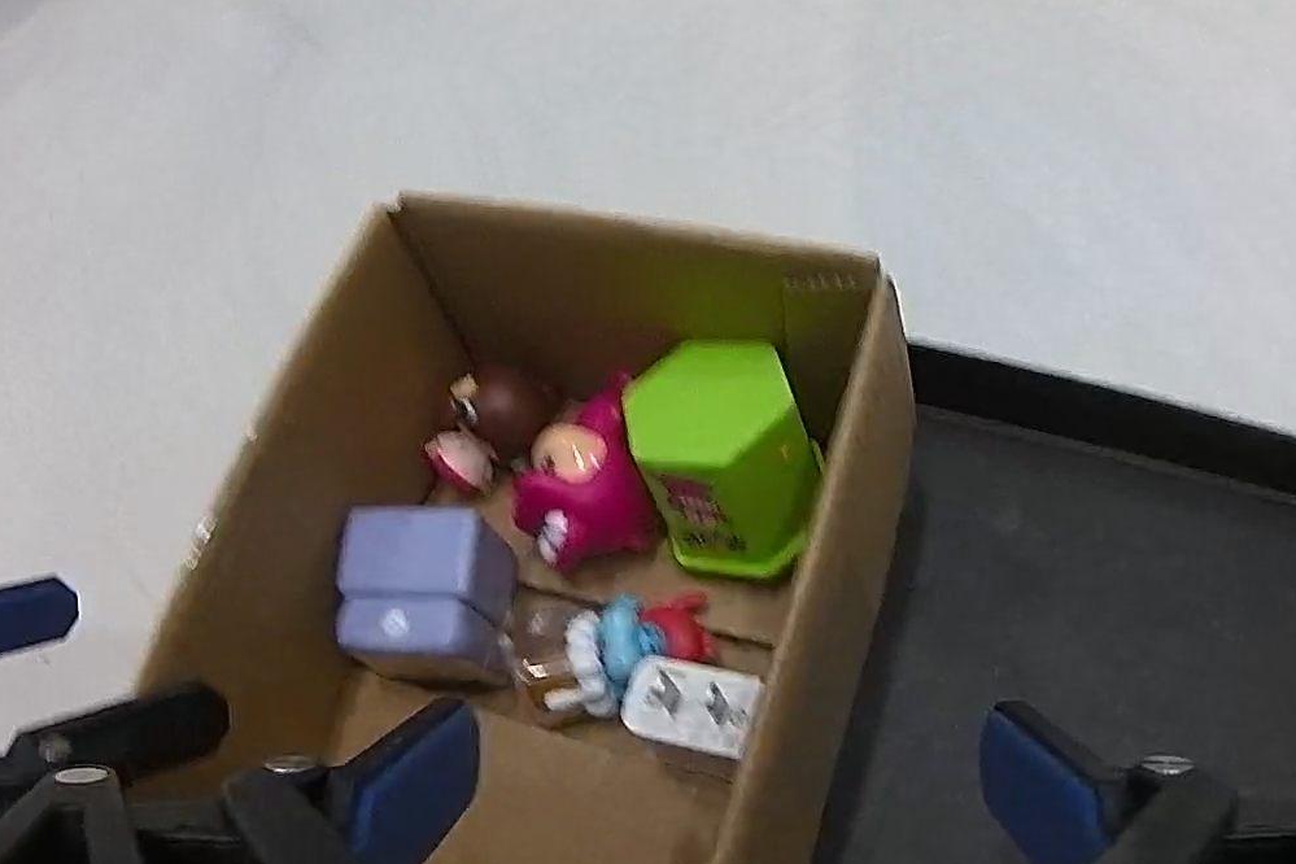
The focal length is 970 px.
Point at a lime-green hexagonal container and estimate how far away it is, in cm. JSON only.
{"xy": [715, 430], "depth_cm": 26.2}
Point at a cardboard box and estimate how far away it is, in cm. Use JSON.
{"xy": [601, 858], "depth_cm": 26.5}
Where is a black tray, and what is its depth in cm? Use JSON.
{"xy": [1278, 611], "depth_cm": 27.7}
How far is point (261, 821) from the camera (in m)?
0.079
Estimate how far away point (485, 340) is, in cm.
31.9
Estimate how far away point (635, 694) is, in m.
0.245
